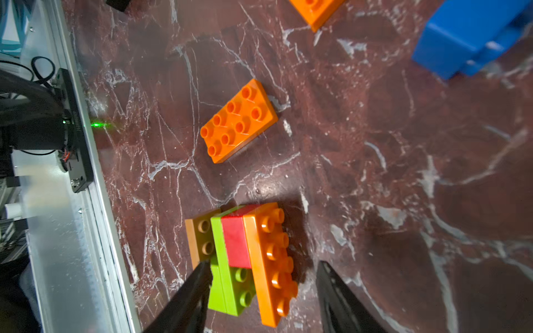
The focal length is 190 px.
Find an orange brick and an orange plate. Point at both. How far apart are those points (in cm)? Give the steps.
Orange brick: pixel (247, 116), depth ~ 13.9 cm
Orange plate: pixel (315, 10), depth ~ 12.1 cm
Gap across the image ~ 7.5 cm
Depth gap = 13.9 - 12.1 = 1.8 cm
Distance = sqrt(gap across the image**2 + depth gap**2) = sqrt(7.5**2 + 1.8**2) = 7.7 cm
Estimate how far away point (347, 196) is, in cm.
12.8
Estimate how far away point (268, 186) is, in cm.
14.2
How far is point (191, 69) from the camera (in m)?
0.172
